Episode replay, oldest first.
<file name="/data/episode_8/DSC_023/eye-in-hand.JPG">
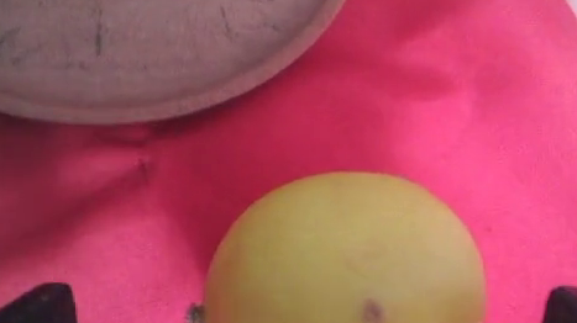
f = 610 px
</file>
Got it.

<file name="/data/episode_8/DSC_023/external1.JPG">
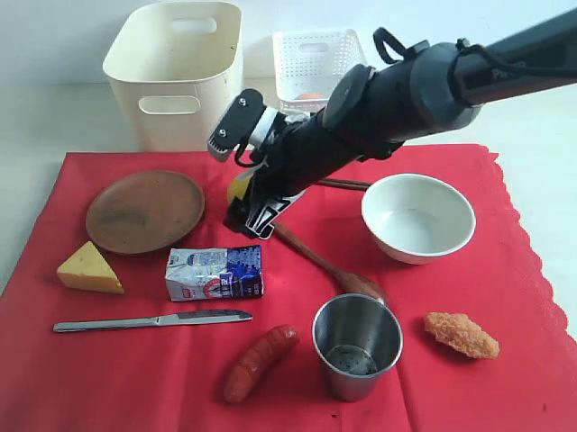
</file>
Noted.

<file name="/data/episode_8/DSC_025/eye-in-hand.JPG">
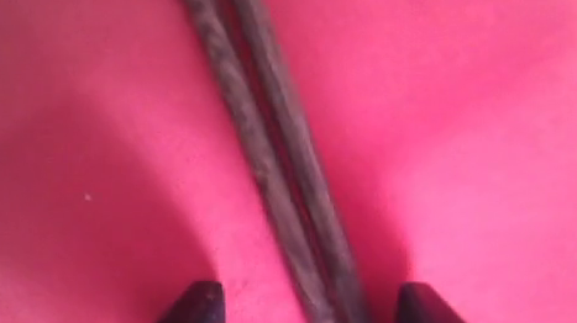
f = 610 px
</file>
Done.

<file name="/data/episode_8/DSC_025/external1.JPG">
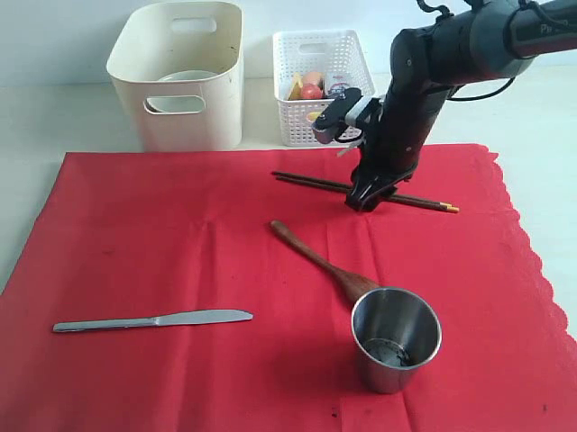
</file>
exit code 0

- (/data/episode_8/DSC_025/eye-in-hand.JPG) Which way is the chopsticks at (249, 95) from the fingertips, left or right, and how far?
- 10 mm to the left.
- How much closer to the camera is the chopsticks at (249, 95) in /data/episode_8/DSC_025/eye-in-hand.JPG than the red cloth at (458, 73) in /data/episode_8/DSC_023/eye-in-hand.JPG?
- 71 mm.
